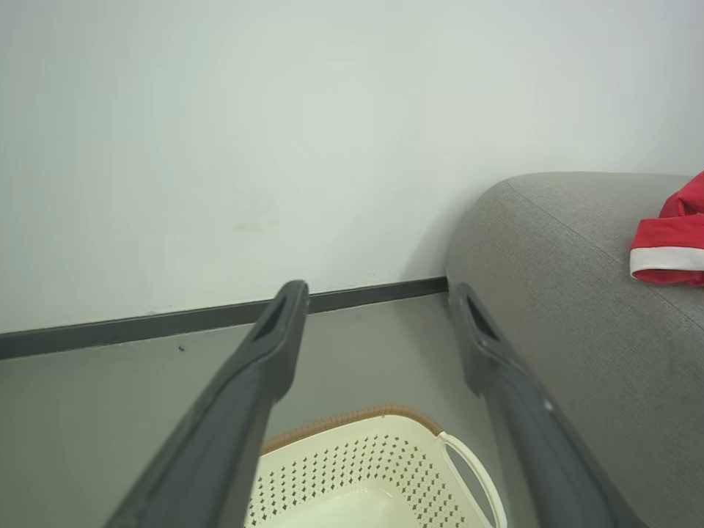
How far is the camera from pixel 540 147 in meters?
0.66

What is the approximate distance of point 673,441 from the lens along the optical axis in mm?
338

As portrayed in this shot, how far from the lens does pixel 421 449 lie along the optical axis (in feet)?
1.38

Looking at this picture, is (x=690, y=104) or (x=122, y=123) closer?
(x=122, y=123)

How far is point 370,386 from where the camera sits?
0.61 metres

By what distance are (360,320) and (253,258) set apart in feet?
0.81

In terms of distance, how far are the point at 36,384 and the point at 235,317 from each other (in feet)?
0.99

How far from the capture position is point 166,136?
18.34 inches

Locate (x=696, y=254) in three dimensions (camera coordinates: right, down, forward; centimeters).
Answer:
(36.6, -1.1, 34.3)

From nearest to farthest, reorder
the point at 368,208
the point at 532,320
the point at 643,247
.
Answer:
the point at 643,247, the point at 532,320, the point at 368,208

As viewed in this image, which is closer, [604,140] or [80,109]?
[80,109]

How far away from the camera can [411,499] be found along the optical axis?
441 mm

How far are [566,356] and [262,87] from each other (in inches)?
20.99

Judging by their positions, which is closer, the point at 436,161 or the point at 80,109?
the point at 80,109

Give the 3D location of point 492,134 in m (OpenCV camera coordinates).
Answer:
(0.247, -0.227, 0.615)

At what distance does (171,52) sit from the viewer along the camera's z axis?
1.359ft

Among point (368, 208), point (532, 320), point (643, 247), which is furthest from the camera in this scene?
point (368, 208)

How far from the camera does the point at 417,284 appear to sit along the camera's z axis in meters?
0.80

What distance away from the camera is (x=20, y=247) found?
1.597ft

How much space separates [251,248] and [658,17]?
2.582ft

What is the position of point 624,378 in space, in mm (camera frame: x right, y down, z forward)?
(322, 135, 385)

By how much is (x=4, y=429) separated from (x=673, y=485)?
82.7cm

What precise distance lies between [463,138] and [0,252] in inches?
27.61
